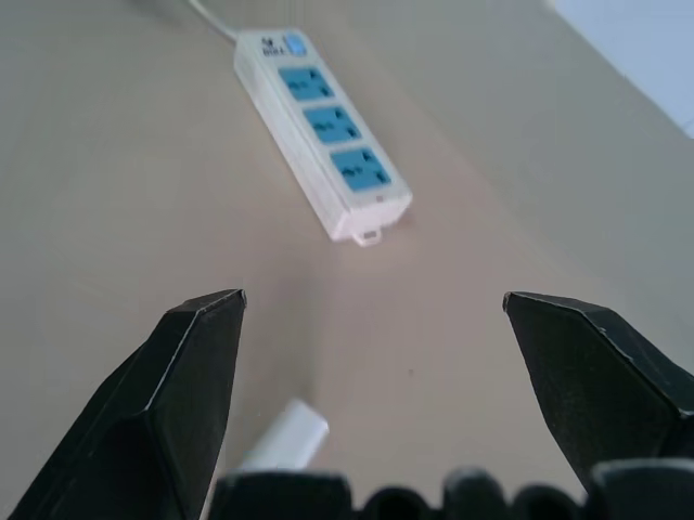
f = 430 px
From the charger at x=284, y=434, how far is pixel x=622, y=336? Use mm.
173

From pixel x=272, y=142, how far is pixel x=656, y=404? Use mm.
292

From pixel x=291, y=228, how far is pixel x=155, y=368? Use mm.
220

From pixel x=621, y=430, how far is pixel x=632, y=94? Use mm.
673

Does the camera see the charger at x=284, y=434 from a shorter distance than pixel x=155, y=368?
nope

